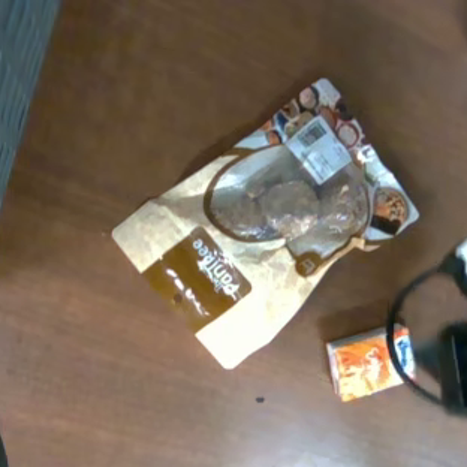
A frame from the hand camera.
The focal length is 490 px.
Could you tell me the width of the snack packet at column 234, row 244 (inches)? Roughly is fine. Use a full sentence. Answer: The estimated width of the snack packet at column 234, row 244 is 5 in.
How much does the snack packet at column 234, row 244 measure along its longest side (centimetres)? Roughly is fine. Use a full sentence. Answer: From one end to the other, the snack packet at column 234, row 244 is roughly 22 cm.
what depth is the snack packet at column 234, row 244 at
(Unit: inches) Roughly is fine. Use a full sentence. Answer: From the lens, the snack packet at column 234, row 244 is about 16 in away.
